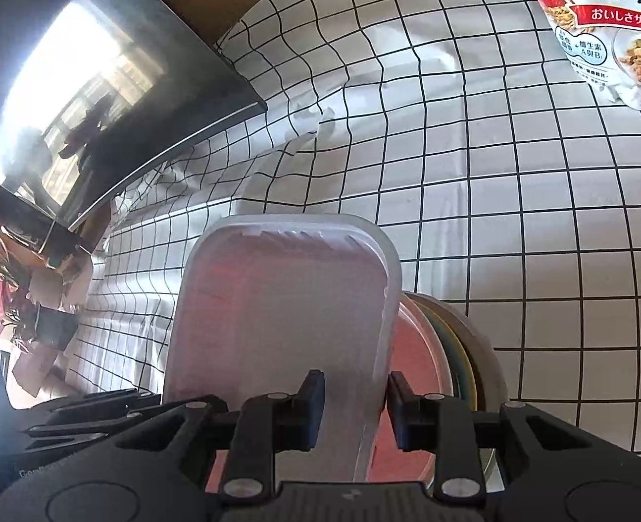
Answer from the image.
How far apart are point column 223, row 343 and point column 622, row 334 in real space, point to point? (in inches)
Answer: Approximately 10.7in.
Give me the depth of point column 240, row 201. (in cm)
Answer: Depth: 43.7cm.
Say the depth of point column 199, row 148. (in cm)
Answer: Maybe 61.2cm.
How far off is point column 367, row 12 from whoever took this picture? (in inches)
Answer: I'd say 14.0in.
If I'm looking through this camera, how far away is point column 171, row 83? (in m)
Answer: Close to 0.387m.
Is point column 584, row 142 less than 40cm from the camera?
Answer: yes
